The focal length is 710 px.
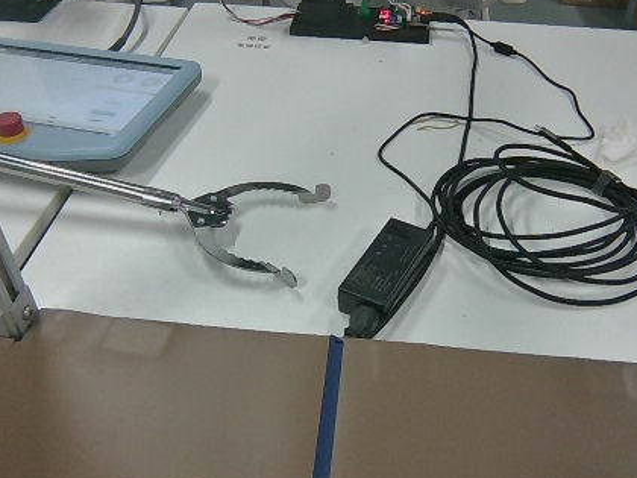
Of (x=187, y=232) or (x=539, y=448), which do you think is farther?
(x=187, y=232)

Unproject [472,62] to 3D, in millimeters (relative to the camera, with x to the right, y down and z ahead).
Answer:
(206, -236, 935)

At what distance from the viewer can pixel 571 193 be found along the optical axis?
0.720 meters

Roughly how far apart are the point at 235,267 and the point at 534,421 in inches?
12.40

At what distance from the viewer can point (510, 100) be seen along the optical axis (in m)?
0.863

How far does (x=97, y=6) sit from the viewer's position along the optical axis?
1.072 metres

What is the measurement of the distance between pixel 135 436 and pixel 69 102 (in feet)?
1.607

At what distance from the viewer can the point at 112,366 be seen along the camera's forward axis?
0.477 meters

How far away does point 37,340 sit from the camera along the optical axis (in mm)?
493

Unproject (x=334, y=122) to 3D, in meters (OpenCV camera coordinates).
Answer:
(0.019, -0.138, 0.832)

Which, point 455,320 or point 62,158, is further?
point 62,158

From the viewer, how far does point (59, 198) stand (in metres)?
0.738

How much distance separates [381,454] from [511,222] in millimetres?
338

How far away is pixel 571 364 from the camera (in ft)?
1.536

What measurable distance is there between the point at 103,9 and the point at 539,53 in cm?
63.4

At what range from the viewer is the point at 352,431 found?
0.437m

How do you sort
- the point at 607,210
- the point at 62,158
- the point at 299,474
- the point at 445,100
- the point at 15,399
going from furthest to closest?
the point at 445,100 → the point at 62,158 → the point at 607,210 → the point at 15,399 → the point at 299,474

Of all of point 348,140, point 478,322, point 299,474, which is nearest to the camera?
point 299,474

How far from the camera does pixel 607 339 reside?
58.2cm

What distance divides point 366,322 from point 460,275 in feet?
0.383

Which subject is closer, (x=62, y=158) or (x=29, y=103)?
(x=62, y=158)

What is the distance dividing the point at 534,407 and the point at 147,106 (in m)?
0.542

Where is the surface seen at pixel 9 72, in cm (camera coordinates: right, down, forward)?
(-36.5, -19.8, 86.4)
